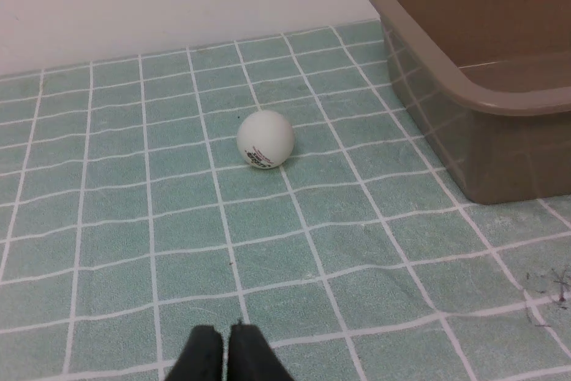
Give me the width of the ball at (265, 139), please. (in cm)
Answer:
3.7
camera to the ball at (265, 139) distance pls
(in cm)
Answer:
35.1
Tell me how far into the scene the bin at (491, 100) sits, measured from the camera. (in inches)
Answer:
9.7
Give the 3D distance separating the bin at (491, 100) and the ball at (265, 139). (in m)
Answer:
0.138
